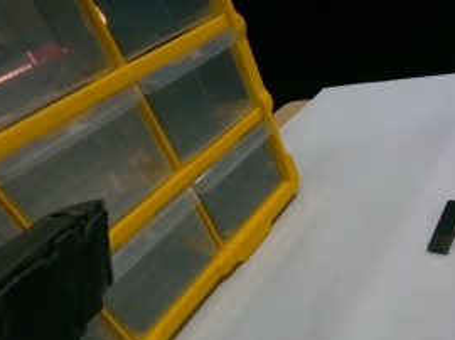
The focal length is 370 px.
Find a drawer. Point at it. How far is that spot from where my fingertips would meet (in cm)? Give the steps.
Where the fingertips would meet: at (287, 226), depth ≈ 11.4 cm
Drawer: at (96, 160), depth ≈ 26.9 cm
Ahead = object depth - fingertip depth = 26.9 - 11.4 = 15.5 cm
Right of the fingertips ≈ -12.7 cm
Down from the fingertips ≈ -3.8 cm
Straight-line distance = √(ahead² + right² + down²) = √(15.5² + (-12.7)² + (-3.8)²) = 20.4 cm
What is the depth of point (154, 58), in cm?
28.9
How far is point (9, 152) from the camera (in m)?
0.222
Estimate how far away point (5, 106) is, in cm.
22.6
